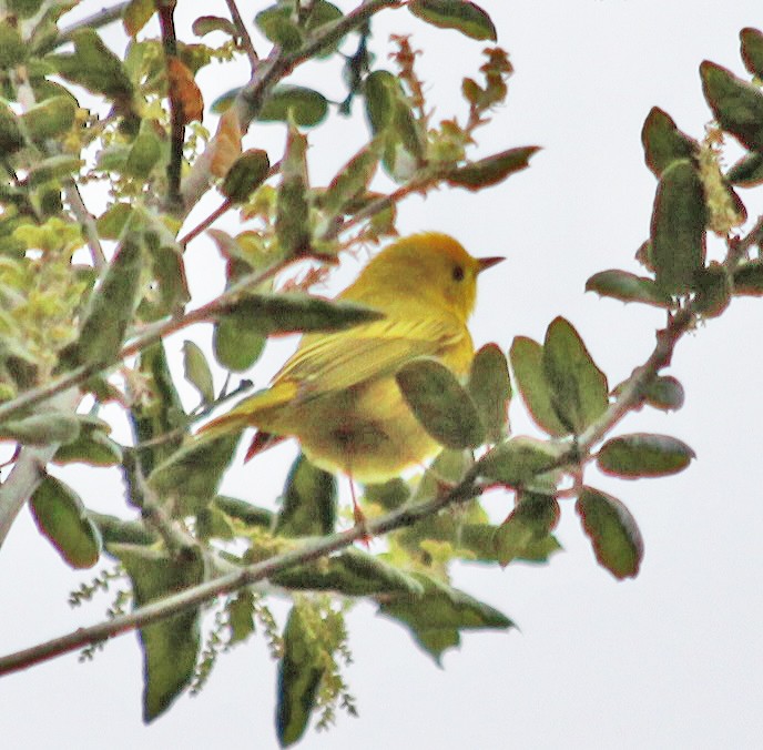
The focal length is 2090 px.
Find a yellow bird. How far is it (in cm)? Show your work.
Position in the image: (368, 363)
Opposite edges: (248, 456), (466, 252)
Span in the image = √((466 − 248)² + (456 − 252)²) = 299 px
Physical span ≈ 10.4 cm
Depth = focal length × physical span / span in the image = 2090 × 10.4 / 299 = 72.7 cm
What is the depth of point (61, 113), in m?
0.53
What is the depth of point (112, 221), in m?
0.56
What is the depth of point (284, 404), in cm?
69.5
